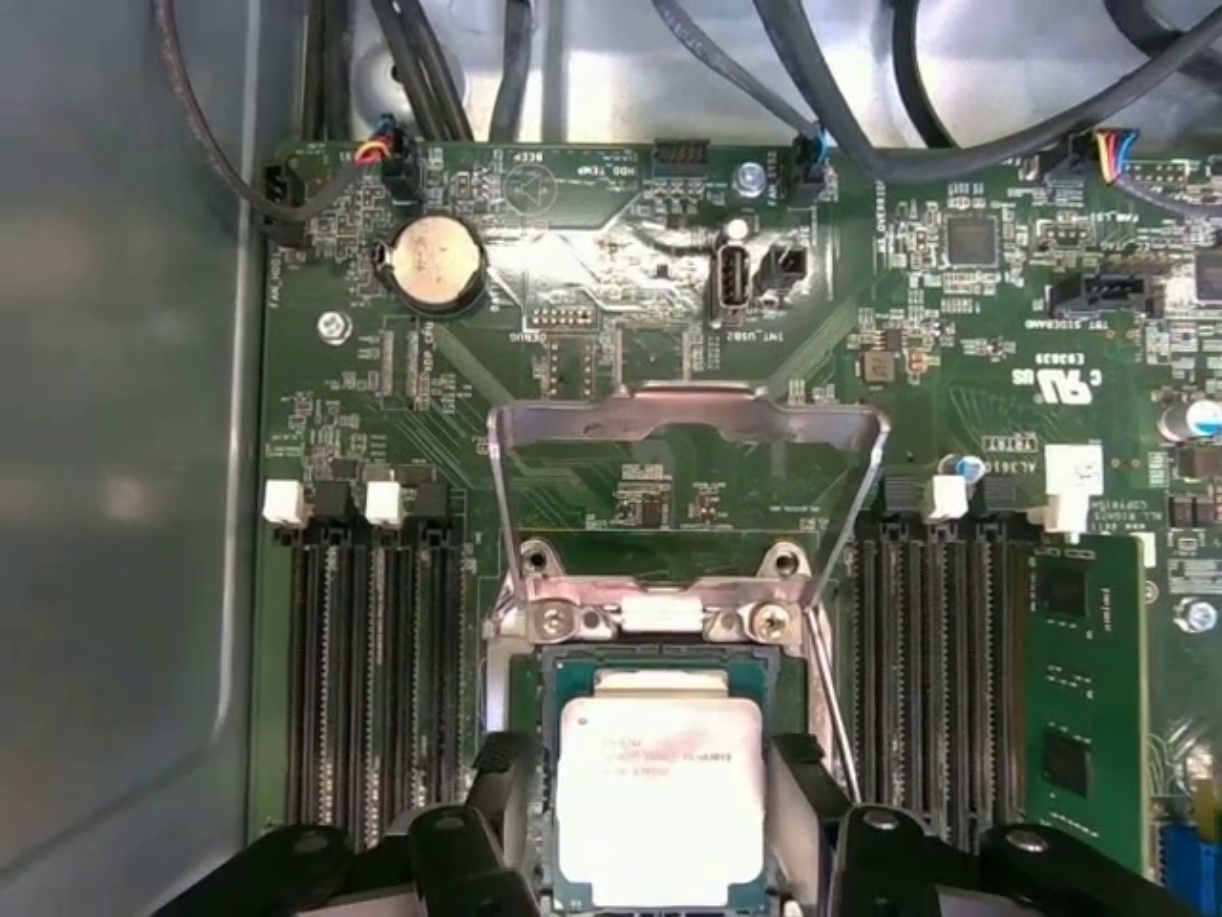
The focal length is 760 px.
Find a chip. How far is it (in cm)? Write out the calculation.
Position in the image: (969, 234)
Opposite edges: (970, 216), (970, 264)
Size in the image = 264 - 216 = 48 px
Real size: about 1.1 cm
Distance from the camera = focal length * real size / size in the image = 760 * 1.1 / 48 = 17.4 cm
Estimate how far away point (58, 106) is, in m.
0.111
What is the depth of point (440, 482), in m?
0.153
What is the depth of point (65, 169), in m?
0.112
